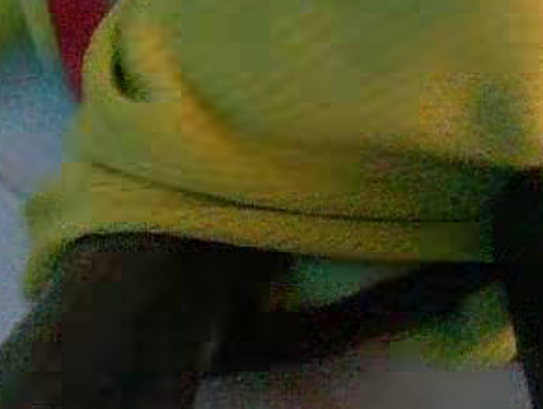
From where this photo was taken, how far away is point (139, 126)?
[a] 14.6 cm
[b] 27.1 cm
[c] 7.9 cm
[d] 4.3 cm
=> c
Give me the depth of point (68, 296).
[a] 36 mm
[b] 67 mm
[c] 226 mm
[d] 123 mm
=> b
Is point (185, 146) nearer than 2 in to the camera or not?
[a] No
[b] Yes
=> a
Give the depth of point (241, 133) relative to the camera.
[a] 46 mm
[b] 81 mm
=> b
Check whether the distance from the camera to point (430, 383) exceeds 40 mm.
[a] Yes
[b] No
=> a
